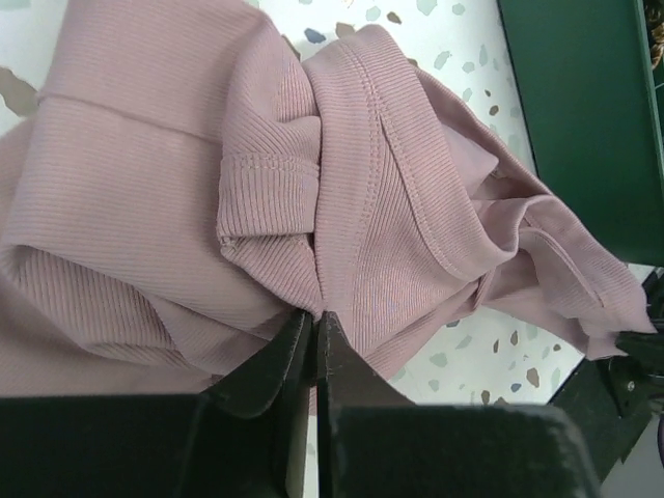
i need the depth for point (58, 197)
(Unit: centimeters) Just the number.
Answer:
11.2
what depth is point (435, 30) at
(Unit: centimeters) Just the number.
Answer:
24.5
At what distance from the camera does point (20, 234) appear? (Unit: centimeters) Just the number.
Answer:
10.8
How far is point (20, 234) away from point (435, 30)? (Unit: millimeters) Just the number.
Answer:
239
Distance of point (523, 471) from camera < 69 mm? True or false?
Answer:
True
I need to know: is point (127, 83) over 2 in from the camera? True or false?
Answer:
True
